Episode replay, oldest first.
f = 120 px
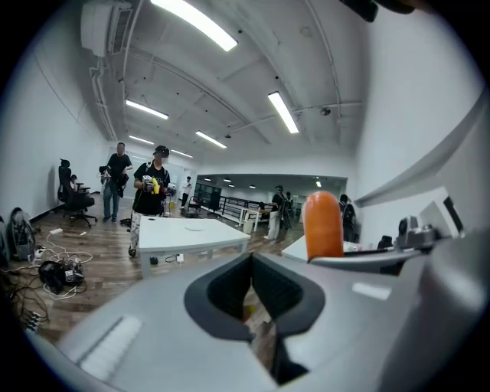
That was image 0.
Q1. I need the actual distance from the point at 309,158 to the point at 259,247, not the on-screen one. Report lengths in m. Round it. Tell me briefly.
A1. About 2.9 meters apart.

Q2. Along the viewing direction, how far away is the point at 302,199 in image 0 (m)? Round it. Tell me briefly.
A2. 5.1 meters from the camera.

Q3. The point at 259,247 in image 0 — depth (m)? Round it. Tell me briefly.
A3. Approximately 2.5 meters.

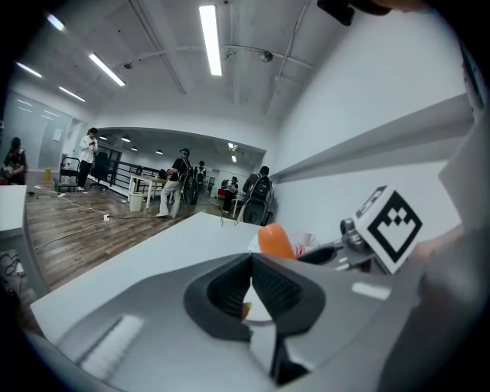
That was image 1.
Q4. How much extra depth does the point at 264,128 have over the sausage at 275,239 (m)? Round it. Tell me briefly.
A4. 2.5 meters.

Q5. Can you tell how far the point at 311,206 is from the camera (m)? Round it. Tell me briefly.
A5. Approximately 1.1 meters.

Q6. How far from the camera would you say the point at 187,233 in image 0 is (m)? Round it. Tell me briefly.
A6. 0.8 meters, roughly.

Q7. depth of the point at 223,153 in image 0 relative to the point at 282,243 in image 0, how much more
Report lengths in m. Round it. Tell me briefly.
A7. The point at 223,153 in image 0 is farther by 2.6 meters.

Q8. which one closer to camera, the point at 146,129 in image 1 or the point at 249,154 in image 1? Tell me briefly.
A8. Going with the point at 146,129 in image 1.

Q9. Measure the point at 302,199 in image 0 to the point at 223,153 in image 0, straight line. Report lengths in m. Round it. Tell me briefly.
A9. My estimate is 4.4 meters.

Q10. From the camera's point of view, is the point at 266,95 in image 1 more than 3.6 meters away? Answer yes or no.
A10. No.

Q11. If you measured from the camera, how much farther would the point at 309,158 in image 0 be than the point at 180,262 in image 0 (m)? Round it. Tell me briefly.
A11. The point at 309,158 in image 0 is farther by 1.9 meters.

